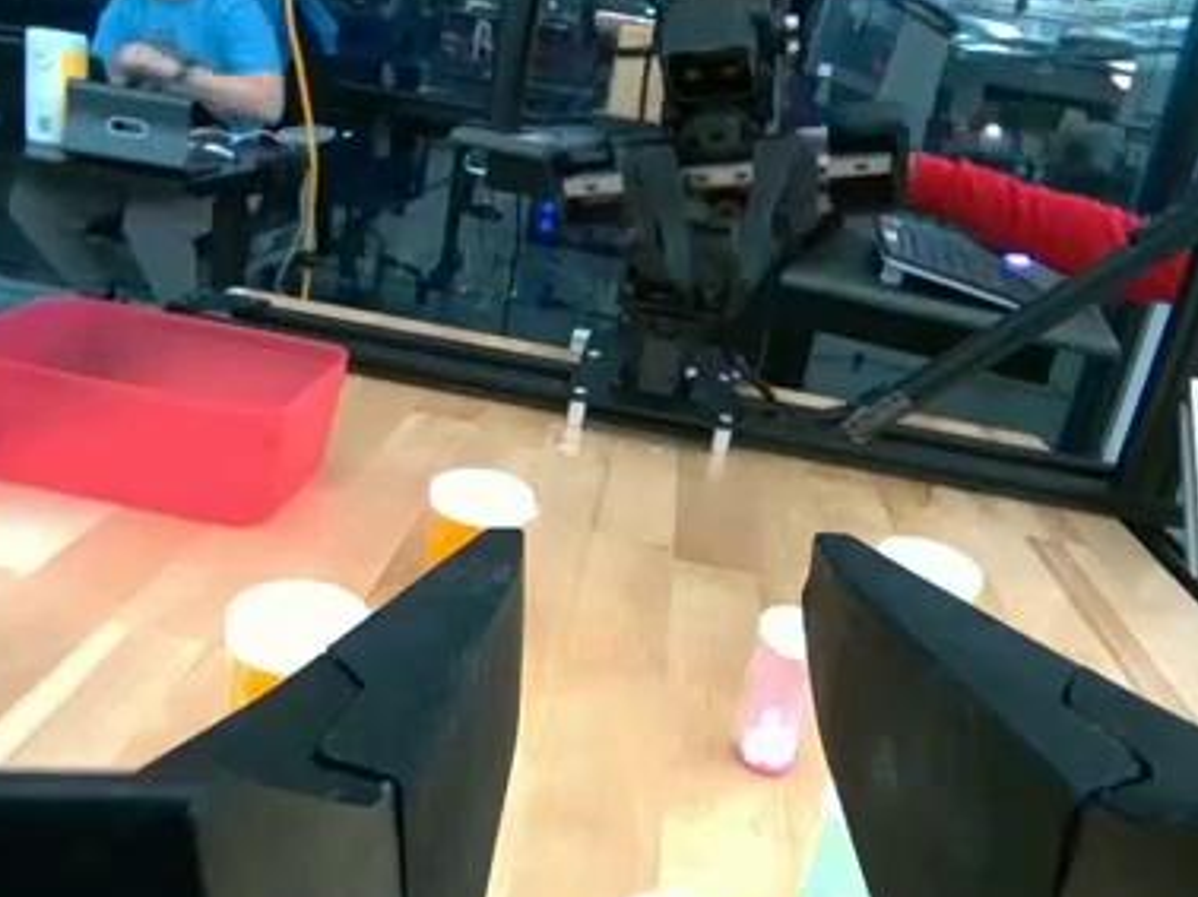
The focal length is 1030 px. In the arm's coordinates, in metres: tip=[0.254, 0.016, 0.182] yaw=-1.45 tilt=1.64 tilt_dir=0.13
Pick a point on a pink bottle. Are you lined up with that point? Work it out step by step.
Pink bottle: pixel (774, 692)
Spot straight below the gripper: below the image
Error right in the image ≈ 0.095 m
Error up in the image ≈ 0.249 m
Image right, in the arm's axes = (cos(yaw), sin(yaw)) = (cos(-1.45), sin(-1.45)) = (0.121, -0.993)
Image up, in the arm's axes = (-sin(yaw), cos(yaw)) = (0.993, 0.121)
Move = error right × image right + error up × image up = 0.095 × (0.121, -0.993) + 0.249 × (0.993, 0.121) = (0.259, -0.064) m
Goal = tip + move = (0.254, 0.016) + (0.259, -0.064) = (0.513, -0.048) m
Distance to move = √(0.259² + (-0.064)²) = 0.267 m
Lined up (within 0.02 m)? 0.267 ≥ 0.02, so no
